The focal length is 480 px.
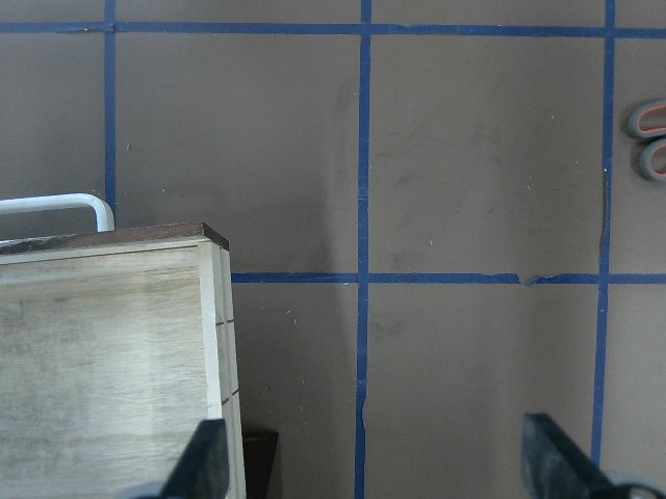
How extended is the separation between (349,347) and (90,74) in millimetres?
363

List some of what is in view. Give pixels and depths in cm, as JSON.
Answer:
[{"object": "drawer", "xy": [104, 343], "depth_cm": 36.3}]

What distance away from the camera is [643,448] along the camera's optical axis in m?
0.49

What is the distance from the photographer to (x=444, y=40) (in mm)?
466

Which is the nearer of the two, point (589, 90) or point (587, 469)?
point (587, 469)

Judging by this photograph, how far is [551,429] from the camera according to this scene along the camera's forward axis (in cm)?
13.0

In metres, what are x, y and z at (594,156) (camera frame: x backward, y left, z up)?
(-0.473, -0.254, 0.091)

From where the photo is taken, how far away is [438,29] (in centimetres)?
46.5

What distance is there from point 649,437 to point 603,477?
1.559 feet

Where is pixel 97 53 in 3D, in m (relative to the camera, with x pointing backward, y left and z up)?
(-0.460, 0.227, 0.187)

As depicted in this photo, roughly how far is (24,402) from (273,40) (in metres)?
0.37

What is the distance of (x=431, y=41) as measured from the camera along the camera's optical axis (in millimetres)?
466

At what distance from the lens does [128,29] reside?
1.508 feet

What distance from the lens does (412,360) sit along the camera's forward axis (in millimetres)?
479

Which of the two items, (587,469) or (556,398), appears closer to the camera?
(587,469)

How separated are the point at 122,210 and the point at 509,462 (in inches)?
17.98

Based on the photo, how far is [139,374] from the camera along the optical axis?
0.36m

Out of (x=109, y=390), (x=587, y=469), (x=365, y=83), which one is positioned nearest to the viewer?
(x=587, y=469)
